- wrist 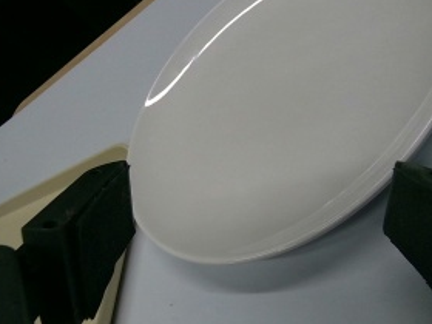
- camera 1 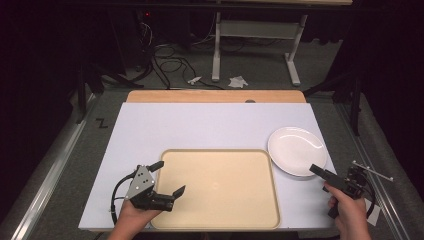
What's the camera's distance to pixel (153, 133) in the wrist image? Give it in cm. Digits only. 23.4
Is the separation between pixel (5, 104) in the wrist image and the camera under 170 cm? Yep
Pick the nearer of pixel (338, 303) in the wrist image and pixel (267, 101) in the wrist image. pixel (338, 303) in the wrist image
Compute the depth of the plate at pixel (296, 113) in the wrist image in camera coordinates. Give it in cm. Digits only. 16.9
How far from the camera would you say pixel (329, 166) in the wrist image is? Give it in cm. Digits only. 13.8
